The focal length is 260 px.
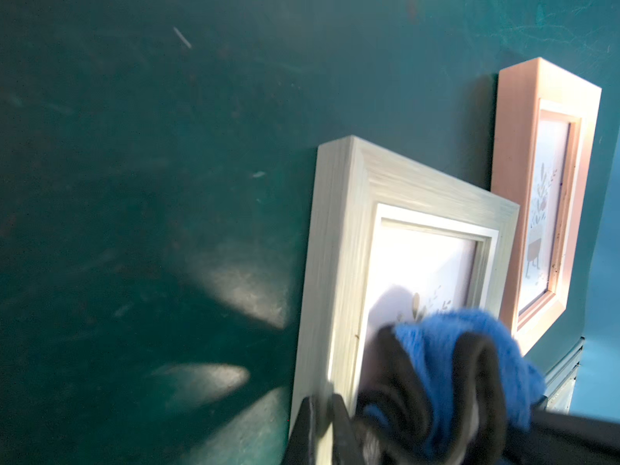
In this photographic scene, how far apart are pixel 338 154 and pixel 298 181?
0.055ft

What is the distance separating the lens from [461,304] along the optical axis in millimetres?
163

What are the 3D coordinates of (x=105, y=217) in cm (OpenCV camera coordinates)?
(-5.1, -0.3, 6.8)

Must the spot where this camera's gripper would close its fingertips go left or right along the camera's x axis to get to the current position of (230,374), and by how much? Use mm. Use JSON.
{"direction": "left", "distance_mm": 32}

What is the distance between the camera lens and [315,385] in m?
0.09

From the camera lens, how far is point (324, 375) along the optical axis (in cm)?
8.9

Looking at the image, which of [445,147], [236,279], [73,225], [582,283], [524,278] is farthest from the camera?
[582,283]

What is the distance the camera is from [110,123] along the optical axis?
0.07 metres

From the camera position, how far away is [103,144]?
66 millimetres

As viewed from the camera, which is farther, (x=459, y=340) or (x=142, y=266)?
(x=459, y=340)

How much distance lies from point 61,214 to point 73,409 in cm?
4.8

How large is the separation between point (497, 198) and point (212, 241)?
0.494 ft

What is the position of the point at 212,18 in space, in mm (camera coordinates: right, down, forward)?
(-27, -55, 74)

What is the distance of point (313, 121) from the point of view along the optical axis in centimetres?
9.4

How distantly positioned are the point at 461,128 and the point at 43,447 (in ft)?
0.66

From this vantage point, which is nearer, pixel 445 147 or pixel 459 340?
pixel 459 340

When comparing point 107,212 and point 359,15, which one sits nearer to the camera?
point 107,212

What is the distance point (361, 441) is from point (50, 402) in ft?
0.26

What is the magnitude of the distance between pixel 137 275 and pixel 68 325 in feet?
0.06

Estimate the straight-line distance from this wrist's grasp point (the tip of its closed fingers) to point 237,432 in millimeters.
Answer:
35

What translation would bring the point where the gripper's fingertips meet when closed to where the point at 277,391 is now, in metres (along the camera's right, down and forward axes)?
(-0.017, 0.006, 0.008)

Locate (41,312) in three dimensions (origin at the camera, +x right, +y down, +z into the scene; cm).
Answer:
(-6.3, 1.8, 6.4)

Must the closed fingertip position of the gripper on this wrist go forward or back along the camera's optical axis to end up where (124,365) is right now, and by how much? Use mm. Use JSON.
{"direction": "back", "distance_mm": 20}

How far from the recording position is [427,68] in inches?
4.72

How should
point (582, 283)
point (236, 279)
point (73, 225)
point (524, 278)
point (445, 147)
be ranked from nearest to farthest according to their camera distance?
point (73, 225)
point (236, 279)
point (445, 147)
point (524, 278)
point (582, 283)

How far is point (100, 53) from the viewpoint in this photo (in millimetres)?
64

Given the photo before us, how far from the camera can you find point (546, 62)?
144 mm
